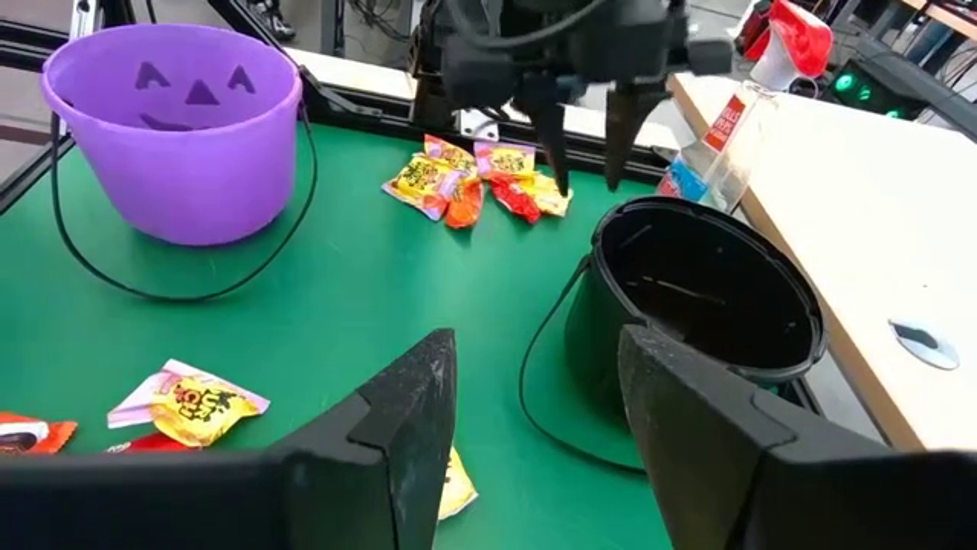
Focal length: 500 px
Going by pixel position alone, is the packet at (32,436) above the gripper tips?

Nope.

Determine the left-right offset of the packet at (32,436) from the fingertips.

Left 28.0 cm.

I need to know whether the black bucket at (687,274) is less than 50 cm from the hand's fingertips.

Yep.

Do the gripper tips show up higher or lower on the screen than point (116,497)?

Higher.

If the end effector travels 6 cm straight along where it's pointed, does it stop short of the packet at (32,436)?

Yep.

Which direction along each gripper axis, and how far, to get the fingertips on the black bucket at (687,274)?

Right 17.4 cm / down 10.7 cm / forward 33.3 cm.

